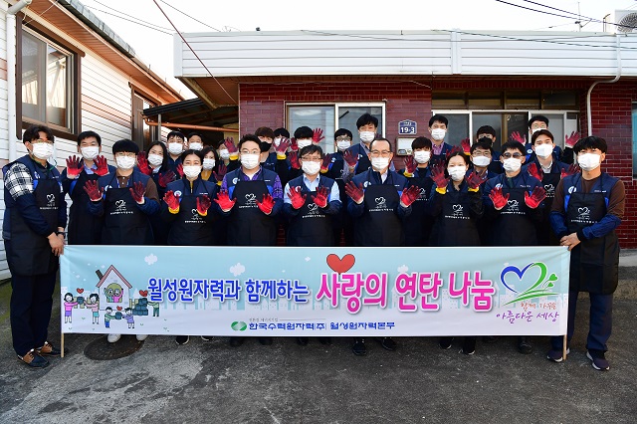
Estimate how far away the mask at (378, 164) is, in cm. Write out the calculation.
Opposite edges: (371, 163), (389, 163)
Actual size ≈ 14.4 cm
Size in the image = 389 - 371 = 18 px
Focal length ≈ 420 px
Distance = focal length * actual size / size in the image = 420 * 14.4 / 18 = 336.0 cm
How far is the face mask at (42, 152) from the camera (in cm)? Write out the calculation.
Opposite edges: (32, 150), (53, 150)
Actual size ≈ 16.4 cm
Size in the image = 53 - 32 = 21 px
Distance = focal length * actual size / size in the image = 420 * 16.4 / 21 = 328.0 cm
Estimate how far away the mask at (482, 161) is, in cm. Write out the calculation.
Opposite edges: (471, 160), (491, 160)
Actual size ≈ 18.0 cm
Size in the image = 491 - 471 = 20 px
Distance = focal length * actual size / size in the image = 420 * 18.0 / 20 = 378.0 cm
